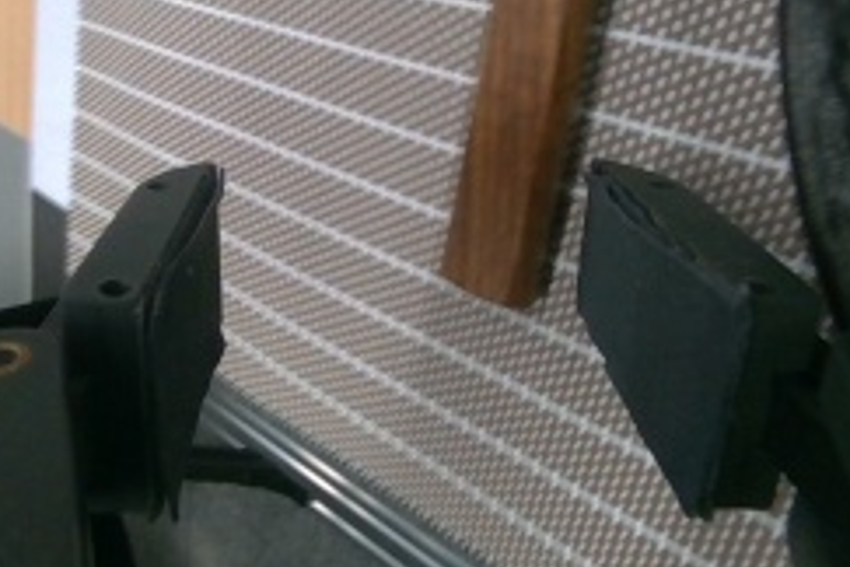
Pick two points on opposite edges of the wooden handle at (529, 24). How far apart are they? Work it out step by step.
True size ≈ 1.4 cm
Endpoints: (492, 18), (585, 35)
Apparent size = √((585 − 492)² + (35 − 18)²) = 95 px
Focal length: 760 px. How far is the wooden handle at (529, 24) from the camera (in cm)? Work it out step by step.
Distance from the camera = focal length × true size / apparent size = 760 × 1.4 / 95 = 11.2 cm
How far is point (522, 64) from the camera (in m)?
0.114
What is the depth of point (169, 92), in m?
0.189
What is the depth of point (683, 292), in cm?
7.6
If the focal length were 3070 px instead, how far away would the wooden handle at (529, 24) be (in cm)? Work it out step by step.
Distance from the camera = focal length × true size / apparent size = 3070 × 1.4 / 95 = 45.2 cm
